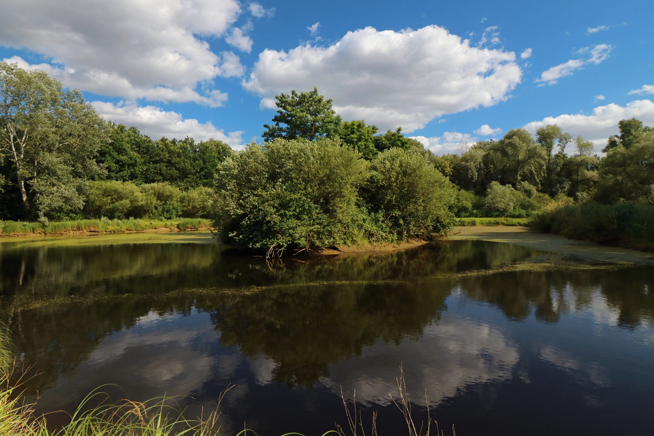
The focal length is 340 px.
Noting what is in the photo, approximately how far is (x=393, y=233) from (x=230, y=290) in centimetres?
1533

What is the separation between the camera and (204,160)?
67.0m

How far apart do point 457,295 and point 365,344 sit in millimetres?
5596

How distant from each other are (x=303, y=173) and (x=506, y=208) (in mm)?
34824

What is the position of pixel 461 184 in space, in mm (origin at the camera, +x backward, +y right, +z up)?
(-58438, 22943, 5676)

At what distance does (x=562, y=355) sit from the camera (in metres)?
7.13

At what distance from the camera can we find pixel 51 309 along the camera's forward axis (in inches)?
402

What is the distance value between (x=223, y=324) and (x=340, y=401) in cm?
467

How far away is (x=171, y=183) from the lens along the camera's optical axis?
2392 inches

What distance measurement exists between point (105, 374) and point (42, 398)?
935mm

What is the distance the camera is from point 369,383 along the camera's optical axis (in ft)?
19.8

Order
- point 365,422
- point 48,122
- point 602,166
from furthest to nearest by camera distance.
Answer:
1. point 48,122
2. point 602,166
3. point 365,422

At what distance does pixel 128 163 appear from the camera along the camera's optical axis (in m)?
56.6

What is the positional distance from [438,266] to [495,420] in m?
13.0

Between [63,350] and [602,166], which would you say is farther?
[602,166]

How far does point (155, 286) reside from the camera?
1320cm

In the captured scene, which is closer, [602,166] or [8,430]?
[8,430]

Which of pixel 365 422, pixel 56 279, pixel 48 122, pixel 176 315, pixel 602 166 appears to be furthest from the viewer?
pixel 48 122

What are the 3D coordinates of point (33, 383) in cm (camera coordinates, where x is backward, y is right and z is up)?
(-601, -515, -290)

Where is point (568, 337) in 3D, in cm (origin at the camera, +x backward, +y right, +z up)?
(-807, 568, -281)

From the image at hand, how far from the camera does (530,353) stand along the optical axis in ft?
23.8

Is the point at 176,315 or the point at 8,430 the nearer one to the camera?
the point at 8,430

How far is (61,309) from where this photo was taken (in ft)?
33.8
